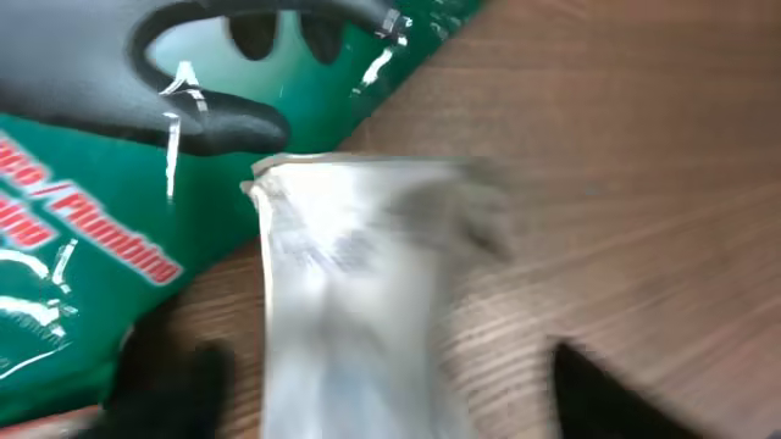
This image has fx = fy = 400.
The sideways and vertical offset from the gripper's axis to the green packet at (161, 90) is 6cm to the left and 6cm up.
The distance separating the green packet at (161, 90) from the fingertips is 9cm.
